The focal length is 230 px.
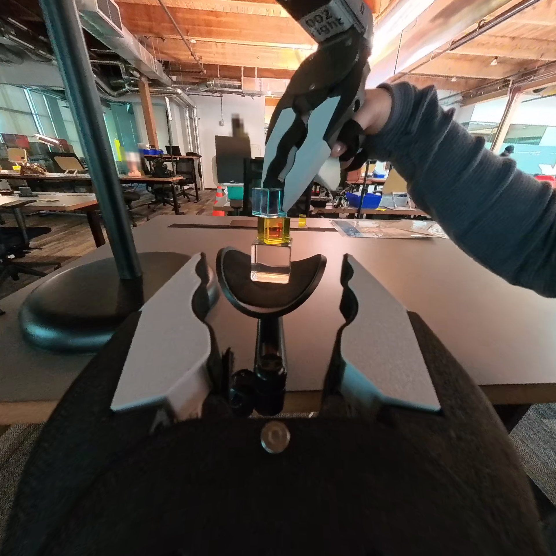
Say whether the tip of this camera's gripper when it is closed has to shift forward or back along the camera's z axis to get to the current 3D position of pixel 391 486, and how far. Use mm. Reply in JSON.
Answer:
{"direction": "back", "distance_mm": 109}

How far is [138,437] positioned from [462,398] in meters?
0.08

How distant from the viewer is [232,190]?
2.05 metres

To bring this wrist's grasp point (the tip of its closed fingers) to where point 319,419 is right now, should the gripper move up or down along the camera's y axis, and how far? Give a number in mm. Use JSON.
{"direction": "down", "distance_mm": 48}

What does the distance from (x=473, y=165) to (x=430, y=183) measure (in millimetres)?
38

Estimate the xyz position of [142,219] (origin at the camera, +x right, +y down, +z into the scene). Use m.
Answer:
(-2.394, -1.029, 4.134)

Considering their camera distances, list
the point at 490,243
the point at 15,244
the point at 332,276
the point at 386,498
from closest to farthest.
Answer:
the point at 386,498
the point at 490,243
the point at 332,276
the point at 15,244

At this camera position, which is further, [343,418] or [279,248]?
[279,248]

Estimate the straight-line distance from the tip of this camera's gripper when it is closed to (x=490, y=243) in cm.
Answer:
25.8

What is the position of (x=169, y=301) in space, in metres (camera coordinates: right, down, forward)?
(-0.044, 0.009, 0.094)

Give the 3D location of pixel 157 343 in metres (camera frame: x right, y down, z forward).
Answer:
(-0.039, 0.021, 0.076)

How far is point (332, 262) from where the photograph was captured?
507mm

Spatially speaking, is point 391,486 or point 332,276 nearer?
point 391,486

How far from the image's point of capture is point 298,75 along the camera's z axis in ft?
0.75

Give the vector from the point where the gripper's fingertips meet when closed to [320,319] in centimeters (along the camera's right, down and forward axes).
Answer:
(5.9, 7.2, 16.9)

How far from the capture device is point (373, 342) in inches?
3.02

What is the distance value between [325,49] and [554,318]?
0.47 metres

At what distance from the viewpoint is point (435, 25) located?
3203 mm

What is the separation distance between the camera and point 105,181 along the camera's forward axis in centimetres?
27.6

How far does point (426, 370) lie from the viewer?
0.07 metres

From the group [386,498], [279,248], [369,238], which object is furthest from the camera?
[369,238]

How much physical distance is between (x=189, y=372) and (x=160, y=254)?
16.19 inches

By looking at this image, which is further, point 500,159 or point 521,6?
point 521,6

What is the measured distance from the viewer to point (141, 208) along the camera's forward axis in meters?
4.91

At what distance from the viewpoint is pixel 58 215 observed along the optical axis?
4221 mm

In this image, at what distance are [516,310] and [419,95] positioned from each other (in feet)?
1.14

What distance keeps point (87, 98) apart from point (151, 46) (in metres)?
7.19
